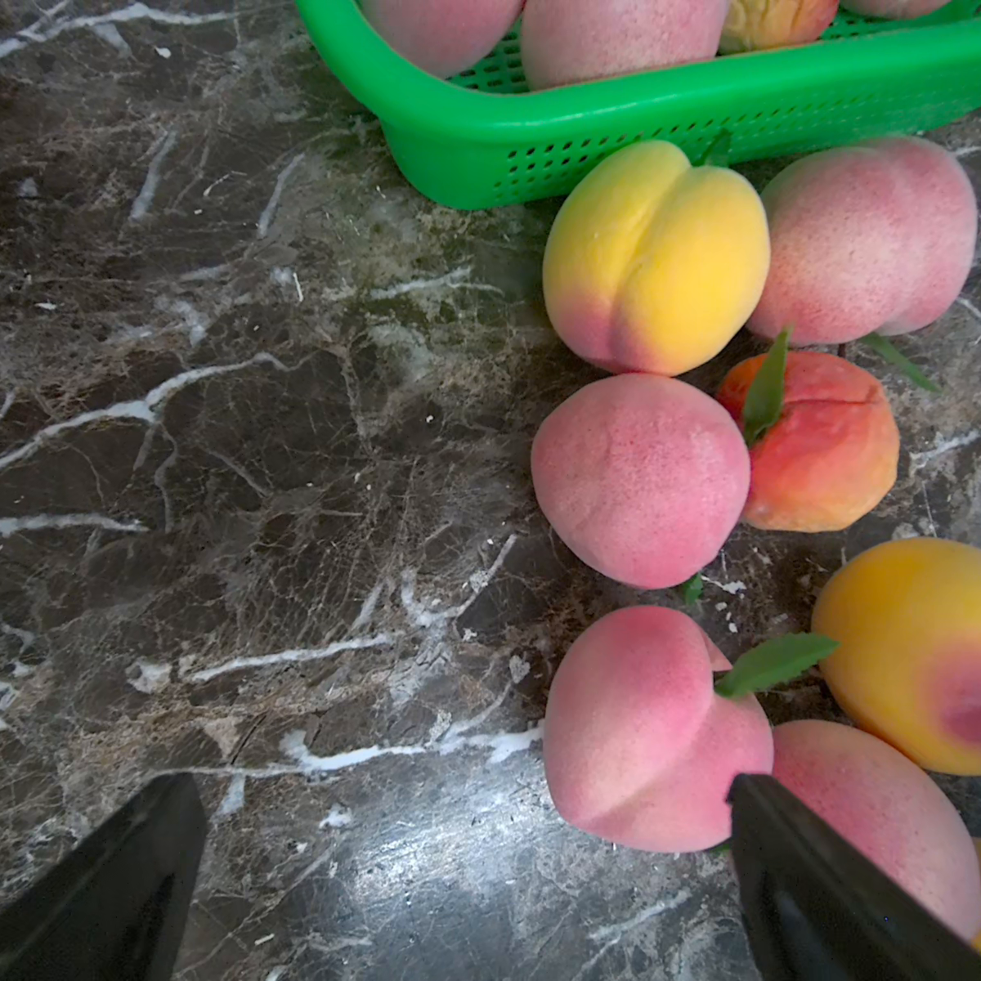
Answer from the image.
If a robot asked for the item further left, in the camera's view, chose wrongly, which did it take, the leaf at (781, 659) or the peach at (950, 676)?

the peach

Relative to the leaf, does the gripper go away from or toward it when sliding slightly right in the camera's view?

toward

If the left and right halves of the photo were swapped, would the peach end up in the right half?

no

